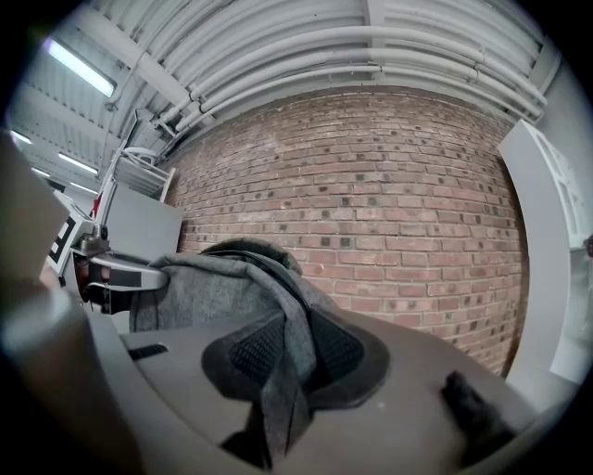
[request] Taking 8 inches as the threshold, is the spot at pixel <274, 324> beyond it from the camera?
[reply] no
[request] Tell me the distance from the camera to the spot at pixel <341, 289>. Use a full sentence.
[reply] From the viewpoint of this photo, the spot at pixel <341, 289> is 20.5 inches away.
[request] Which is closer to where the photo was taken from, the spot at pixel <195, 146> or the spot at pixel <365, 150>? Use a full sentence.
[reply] From the camera's viewpoint, the closer of the spot at pixel <195, 146> and the spot at pixel <365, 150> is the spot at pixel <365, 150>.
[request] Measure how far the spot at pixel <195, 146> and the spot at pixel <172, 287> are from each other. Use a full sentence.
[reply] The distance separating the spot at pixel <195, 146> and the spot at pixel <172, 287> is roughly 74.0 inches.
